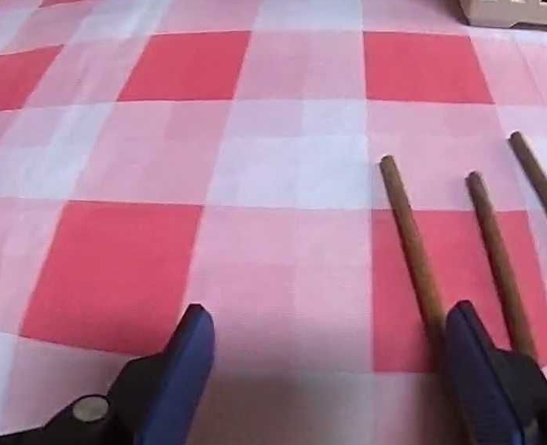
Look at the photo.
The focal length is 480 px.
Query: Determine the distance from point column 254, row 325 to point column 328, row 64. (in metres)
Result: 0.13 m
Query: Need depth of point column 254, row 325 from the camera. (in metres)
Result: 0.14 m
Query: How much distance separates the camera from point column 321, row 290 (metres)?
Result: 0.14 m
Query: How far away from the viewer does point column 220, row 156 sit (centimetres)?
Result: 18 cm
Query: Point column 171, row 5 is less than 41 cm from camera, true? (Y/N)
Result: Y
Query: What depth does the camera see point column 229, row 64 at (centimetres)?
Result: 22 cm
